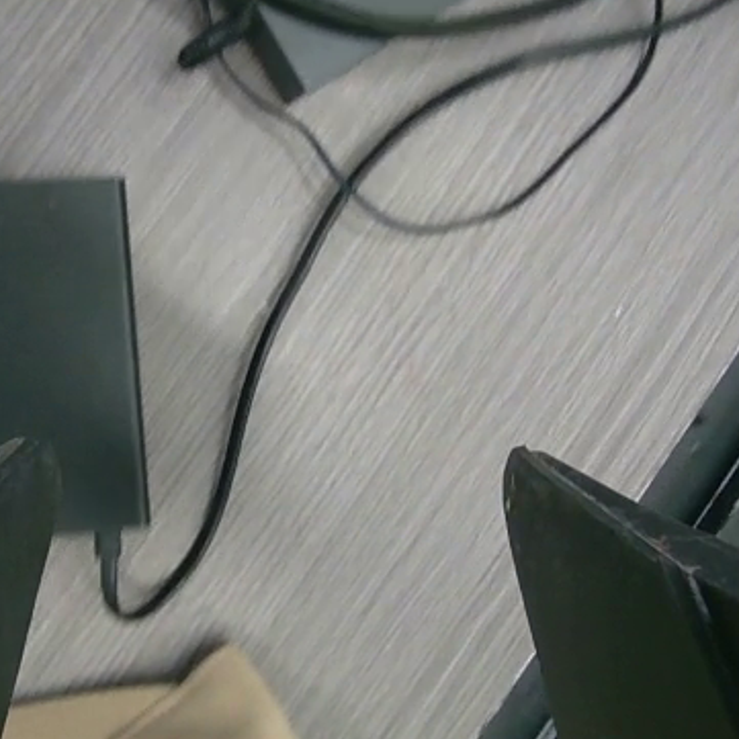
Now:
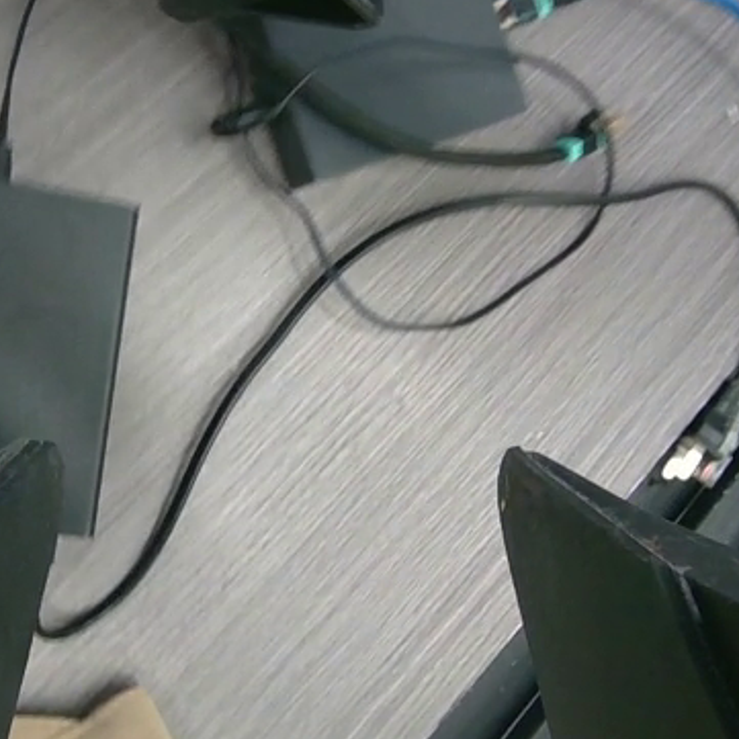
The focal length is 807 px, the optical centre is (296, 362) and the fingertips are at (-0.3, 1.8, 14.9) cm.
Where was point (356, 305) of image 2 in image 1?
[382, 216]
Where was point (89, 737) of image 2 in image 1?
[187, 702]
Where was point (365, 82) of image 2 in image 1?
out of view
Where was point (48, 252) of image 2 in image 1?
[32, 245]
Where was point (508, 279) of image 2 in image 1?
[555, 146]
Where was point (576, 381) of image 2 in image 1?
[652, 245]
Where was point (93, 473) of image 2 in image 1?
[134, 452]
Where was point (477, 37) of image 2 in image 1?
out of view
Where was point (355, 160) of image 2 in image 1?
[347, 58]
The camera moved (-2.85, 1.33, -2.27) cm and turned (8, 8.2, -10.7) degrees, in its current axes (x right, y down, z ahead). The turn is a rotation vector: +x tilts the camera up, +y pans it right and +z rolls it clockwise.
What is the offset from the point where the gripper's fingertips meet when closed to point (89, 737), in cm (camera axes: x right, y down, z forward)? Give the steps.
Same point in image 1: (187, 702)
Lens distortion: small
Corrected for the turn = (187, 702) rotated by (-8, -8.2, 10.7) degrees = (-26, 818)
Parallax in x = -26 - 89 = -115 px
Pixels from centre = -26 - 296 = -322 px
Depth = (focal length * move right - pixels from centre * move ahead) / parallax = (807 * (-2.85) - (-322) * (-2.27)) / (-115) = (-2299.95 - 730.94) / (-115) = -3030.89 / (-115) = 26.4 cm
Right of the camera ~ -6.8 cm
Down from the camera ~ 12.4 cm
Offset = (right, down, depth) - fingertips = (-6.8, 12.4, 26.4) - (-0.3, 1.8, 14.9) = (-6.5, 10.6, 11.5) cm
Between the fingers? no
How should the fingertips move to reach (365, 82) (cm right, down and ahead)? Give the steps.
Same point in image 1: out of view, so can't triangulate
Depth ~ 29.5 cm
Right of the camera = (x - centre x) * depth / focal length = (365 - 296) * 29.5 / 807 = 2.5 cm
Down from the camera = (y - centre y) * depth / focal length = (82 - 362) * 29.5 / 807 = -10.2 cm
Offset = (right, down, depth) - fingertips = (2.5, -10.2, 29.5) - (-0.3, 1.8, 14.9) = (2.8, -12.0, 14.6) cm
Between the fingers? no
